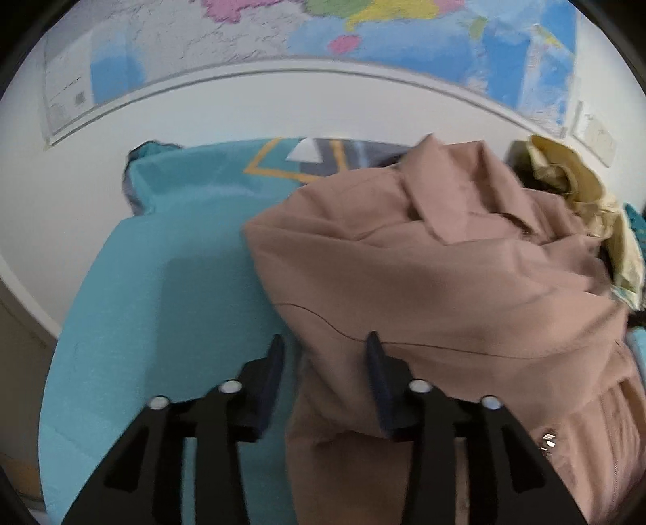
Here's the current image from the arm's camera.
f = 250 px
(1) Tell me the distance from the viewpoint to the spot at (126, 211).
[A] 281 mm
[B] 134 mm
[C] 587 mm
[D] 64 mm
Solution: [A] 281 mm
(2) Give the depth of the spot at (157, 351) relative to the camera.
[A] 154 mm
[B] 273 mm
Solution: [A] 154 mm
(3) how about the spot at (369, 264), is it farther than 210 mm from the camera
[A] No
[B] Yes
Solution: [A] No
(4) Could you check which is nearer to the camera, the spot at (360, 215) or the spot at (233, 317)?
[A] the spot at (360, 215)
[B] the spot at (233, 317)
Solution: [B] the spot at (233, 317)
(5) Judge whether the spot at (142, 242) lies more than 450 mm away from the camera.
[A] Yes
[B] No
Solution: [B] No
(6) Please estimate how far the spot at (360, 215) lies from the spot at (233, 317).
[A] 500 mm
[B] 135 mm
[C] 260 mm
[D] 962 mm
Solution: [B] 135 mm
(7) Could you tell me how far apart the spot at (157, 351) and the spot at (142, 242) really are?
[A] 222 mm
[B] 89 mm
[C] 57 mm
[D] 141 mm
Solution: [D] 141 mm
